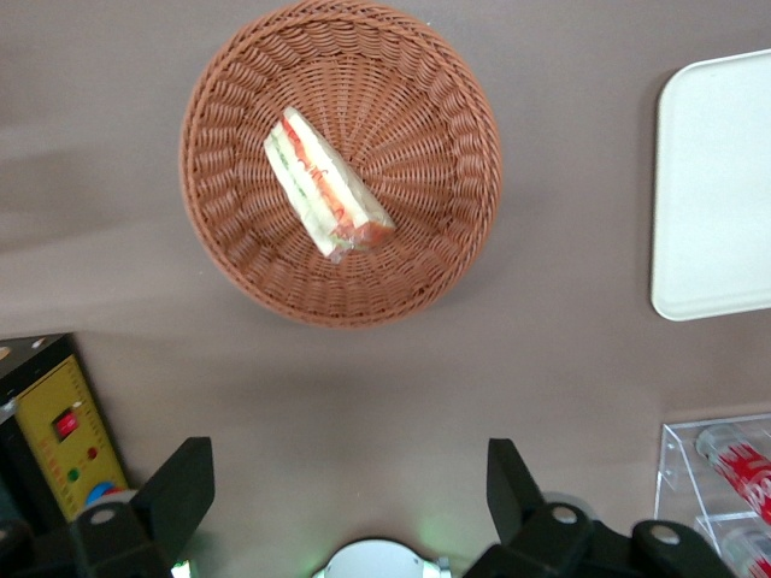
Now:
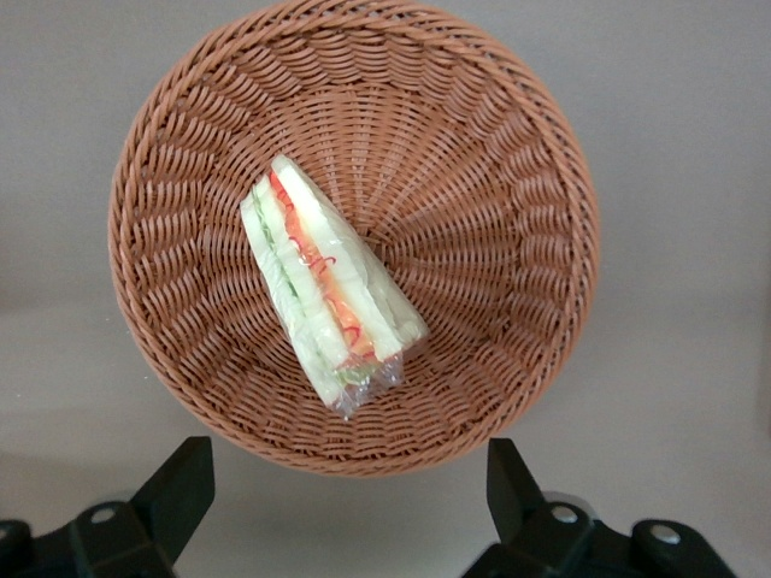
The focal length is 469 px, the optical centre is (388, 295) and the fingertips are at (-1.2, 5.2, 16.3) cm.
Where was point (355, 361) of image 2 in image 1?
[342, 231]
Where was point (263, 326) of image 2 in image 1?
[282, 229]
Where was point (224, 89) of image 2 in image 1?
[250, 63]
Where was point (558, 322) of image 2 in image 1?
[478, 214]
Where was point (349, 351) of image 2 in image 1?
[338, 223]
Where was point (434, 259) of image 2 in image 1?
[396, 176]
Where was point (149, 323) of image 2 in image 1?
[207, 225]
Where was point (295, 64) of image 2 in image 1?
[296, 44]
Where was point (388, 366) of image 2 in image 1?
[362, 231]
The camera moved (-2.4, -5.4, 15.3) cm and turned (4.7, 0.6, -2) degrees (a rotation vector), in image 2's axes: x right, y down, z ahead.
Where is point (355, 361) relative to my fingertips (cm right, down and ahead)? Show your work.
In image 1: (342, 231)
Lens distortion: small
Without the rotation = (342, 231) rotated by (-4.7, -0.6, 2) degrees = (339, 268)
Disparity in y = 268 - 361 = -93 px
Pixels from centre = 268 - 295 = -27 px
Depth = (focal length · move down - pixels from centre · move ahead) / disparity = (469 · (-5.4) - (-27) · 15.3) / (-93) = (-2532.6 - (-413.1)) / (-93) = -2119.5 / (-93) = 22.8 cm
Right of the camera = (x - centre x) · depth / focal length = (355 - 388) · 22.8 / 469 = -1.6 cm
Down from the camera = (y - centre y) · depth / focal length = (361 - 295) · 22.8 / 469 = 3.2 cm
Offset = (right, down, depth) - fingertips = (-1.6, 3.2, 22.8) - (-1.2, 5.2, 16.3) = (-0.4, -2.0, 6.5) cm
If I closed now, would that point be between the fingertips? no
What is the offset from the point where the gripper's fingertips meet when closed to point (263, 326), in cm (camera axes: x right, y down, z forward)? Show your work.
In image 1: (282, 229)
Lens distortion: small
Without the rotation = (282, 229) rotated by (-4.7, -0.6, 2) degrees = (279, 264)
Disparity in y = 264 - 326 = -62 px
Pixels from centre = 264 - 295 = -31 px
Depth = (focal length · move down - pixels from centre · move ahead) / disparity = (469 · (-5.4) - (-31) · 15.3) / (-62) = (-2532.6 - (-474.3)) / (-62) = -2058.3 / (-62) = 33.2 cm
Right of the camera = (x - centre x) · depth / focal length = (263 - 388) · 33.2 / 469 = -8.8 cm
Down from the camera = (y - centre y) · depth / focal length = (326 - 295) · 33.2 / 469 = 2.2 cm
Offset = (right, down, depth) - fingertips = (-8.8, 2.2, 33.2) - (-1.2, 5.2, 16.3) = (-7.6, -3.0, 16.9) cm
If I closed now, would that point be between the fingertips? no
